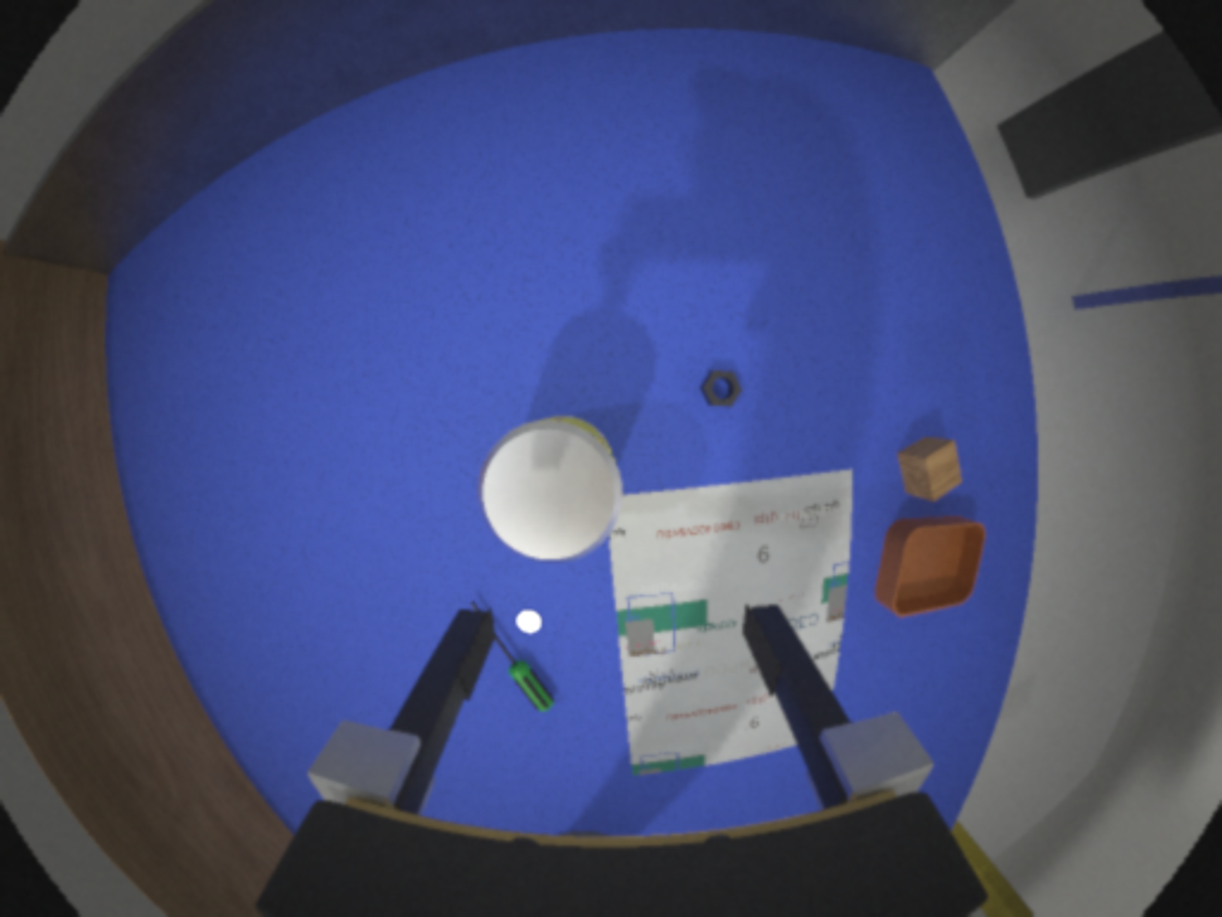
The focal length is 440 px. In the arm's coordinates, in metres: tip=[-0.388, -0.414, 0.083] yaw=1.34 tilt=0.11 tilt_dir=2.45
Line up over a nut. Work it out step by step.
Nut: at (731, 388)
Going straight down, the gripper lands at: (605, 507)
Offset right in the picture ≈ 0.094 m
Offset up in the picture ≈ 0.089 m
Picture right, in the arm's axes = (cos(yaw), sin(yaw)) = (cos(1.34), sin(1.34)) = (0.229, 0.973)
Picture up, in the arm's axes = (-sin(yaw), cos(yaw)) = (-0.973, 0.229)
Move = offset right * picture right + offset up * picture up = 0.094 * (0.229, 0.973) + 0.089 * (-0.973, 0.229) = (-0.065, 0.112) m
Target = tip + move = (-0.388, -0.414) + (-0.065, 0.112) = (-0.453, -0.302) m
Distance to move = sqrt((-0.065)^2 + 0.112^2) = 0.129 m
Lined up to begin with (within 0.02 m)? 0.129 >= 0.02, so no
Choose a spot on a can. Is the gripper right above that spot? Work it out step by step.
Can: at (550, 490)
Going straight down, the gripper lands at: (605, 507)
Offset right in the picture ≈ -0.030 m
Offset up in the picture ≈ 0.035 m
Picture right, in the arm's axes = (cos(yaw), sin(yaw)) = (cos(1.34), sin(1.34)) = (0.229, 0.973)
Picture up, in the arm's axes = (-sin(yaw), cos(yaw)) = (-0.973, 0.229)
Move = offset right * picture right + offset up * picture up = -0.030 * (0.229, 0.973) + 0.035 * (-0.973, 0.229) = (-0.041, -0.021) m
Target = tip + move = (-0.388, -0.414) + (-0.041, -0.021) = (-0.429, -0.435) m
Distance to move = sqrt((-0.041)^2 + (-0.021)^2) = 0.046 m
Lined up (within 0.02 m)? 0.046 >= 0.02, so no
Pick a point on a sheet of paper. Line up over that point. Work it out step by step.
Sheet of paper: at (698, 610)
Going straight down, the gripper lands at: (605, 507)
Offset right in the picture ≈ 0.075 m
Offset up in the picture ≈ -0.090 m
Picture right, in the arm's axes = (cos(yaw), sin(yaw)) = (cos(1.34), sin(1.34)) = (0.229, 0.973)
Picture up, in the arm's axes = (-sin(yaw), cos(yaw)) = (-0.973, 0.229)
Move = offset right * picture right + offset up * picture up = 0.075 * (0.229, 0.973) + (-0.090) * (-0.973, 0.229) = (0.105, 0.052) m
Target = tip + move = (-0.388, -0.414) + (0.105, 0.052) = (-0.283, -0.362) m
Distance to move = sqrt(0.105^2 + 0.052^2) = 0.117 m
Lined up to begin with (within 0.02 m)? 0.117 >= 0.02, so no
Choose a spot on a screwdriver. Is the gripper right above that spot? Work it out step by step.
Screwdriver: at (526, 679)
Going straight down, the gripper lands at: (605, 507)
Offset right in the picture ≈ -0.068 m
Offset up in the picture ≈ -0.142 m
Picture right, in the arm's axes = (cos(yaw), sin(yaw)) = (cos(1.34), sin(1.34)) = (0.229, 0.973)
Picture up, in the arm's axes = (-sin(yaw), cos(yaw)) = (-0.973, 0.229)
Move = offset right * picture right + offset up * picture up = -0.068 * (0.229, 0.973) + (-0.142) * (-0.973, 0.229) = (0.123, -0.099) m
Target = tip + move = (-0.388, -0.414) + (0.123, -0.099) = (-0.265, -0.513) m
Distance to move = sqrt(0.123^2 + (-0.099)^2) = 0.158 m
Lined up (within 0.02 m)? 0.158 >= 0.02, so no
